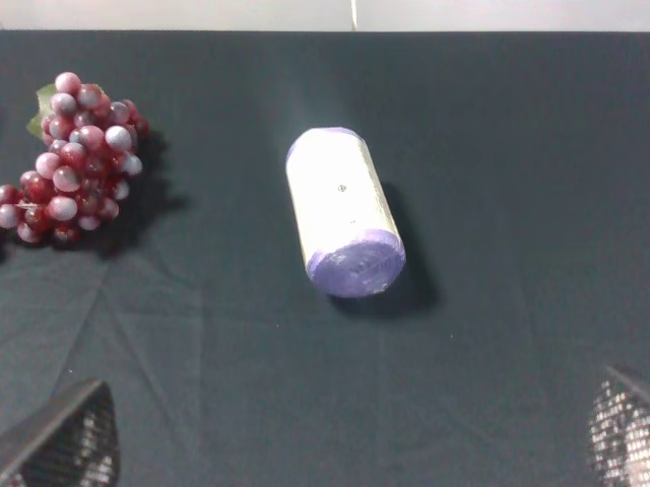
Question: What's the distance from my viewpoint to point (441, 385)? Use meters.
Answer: about 0.37 m

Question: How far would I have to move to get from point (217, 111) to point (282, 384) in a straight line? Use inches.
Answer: about 12 in

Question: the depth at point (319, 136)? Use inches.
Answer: about 17 in

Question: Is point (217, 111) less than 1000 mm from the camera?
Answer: yes

